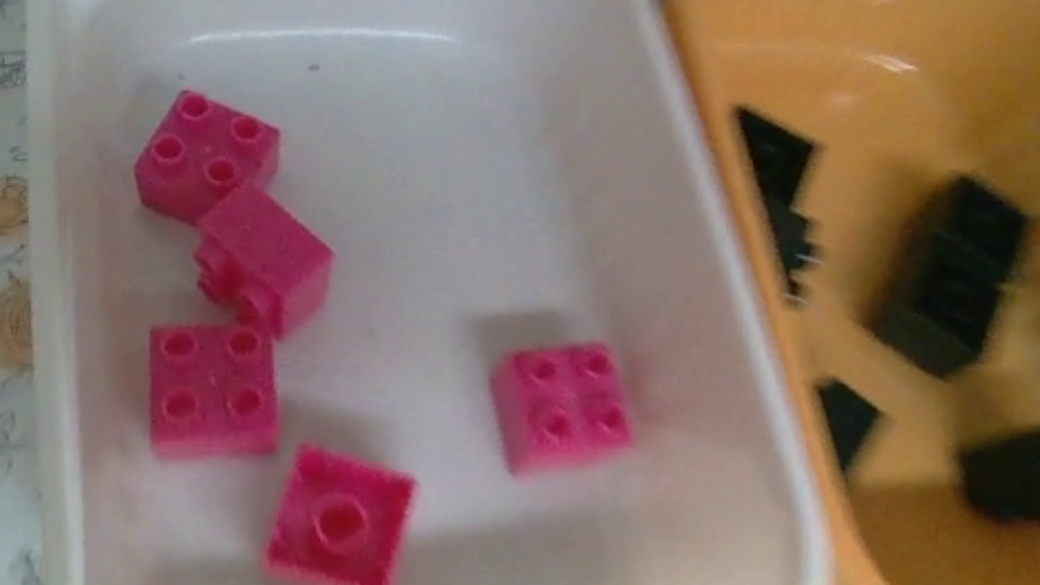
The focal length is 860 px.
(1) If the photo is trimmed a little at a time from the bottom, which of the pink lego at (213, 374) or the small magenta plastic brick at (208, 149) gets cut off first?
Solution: the pink lego
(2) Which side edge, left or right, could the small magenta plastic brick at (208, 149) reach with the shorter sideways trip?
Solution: left
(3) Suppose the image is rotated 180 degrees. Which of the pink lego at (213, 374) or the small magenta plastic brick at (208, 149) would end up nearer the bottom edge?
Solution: the small magenta plastic brick
